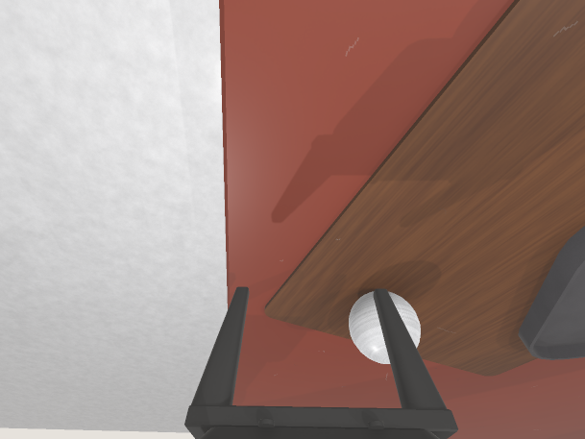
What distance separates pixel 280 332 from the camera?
0.741ft

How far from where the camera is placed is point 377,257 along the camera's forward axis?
0.165 metres

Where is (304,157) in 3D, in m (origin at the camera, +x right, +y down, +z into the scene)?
(0.006, -0.029, 0.125)

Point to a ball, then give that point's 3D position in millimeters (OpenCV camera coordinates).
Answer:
(371,329), at (45, 63, 157)

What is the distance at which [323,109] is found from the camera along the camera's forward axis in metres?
0.112

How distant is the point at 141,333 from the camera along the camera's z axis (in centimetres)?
193.7

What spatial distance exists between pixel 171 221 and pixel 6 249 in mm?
905

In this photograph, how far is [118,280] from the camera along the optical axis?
61.31 inches

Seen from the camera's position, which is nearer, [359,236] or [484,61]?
[484,61]

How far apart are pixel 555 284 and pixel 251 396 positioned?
0.304 meters

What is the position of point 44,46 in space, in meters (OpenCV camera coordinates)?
(-0.757, -0.529, 0.829)

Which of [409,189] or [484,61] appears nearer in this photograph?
[484,61]

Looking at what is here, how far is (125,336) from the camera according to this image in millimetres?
1960

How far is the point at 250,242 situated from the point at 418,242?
97 mm

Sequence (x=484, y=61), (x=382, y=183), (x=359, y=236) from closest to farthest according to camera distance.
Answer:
(x=484, y=61) → (x=382, y=183) → (x=359, y=236)

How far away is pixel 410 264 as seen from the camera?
0.169 meters

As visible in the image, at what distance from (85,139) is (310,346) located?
1.185 m

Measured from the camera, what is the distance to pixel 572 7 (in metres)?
0.089
